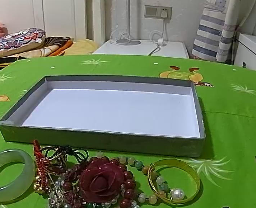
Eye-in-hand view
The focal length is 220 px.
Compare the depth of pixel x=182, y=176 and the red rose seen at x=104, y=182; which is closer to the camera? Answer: the red rose seen at x=104, y=182
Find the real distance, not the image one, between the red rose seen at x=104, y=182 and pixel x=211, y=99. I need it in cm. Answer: 28.6 cm
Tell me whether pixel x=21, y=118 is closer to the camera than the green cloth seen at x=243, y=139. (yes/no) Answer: no
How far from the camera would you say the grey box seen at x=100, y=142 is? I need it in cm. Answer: 28.0 cm
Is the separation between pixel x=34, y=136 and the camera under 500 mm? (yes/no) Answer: yes
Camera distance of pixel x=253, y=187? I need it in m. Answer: 0.220 m
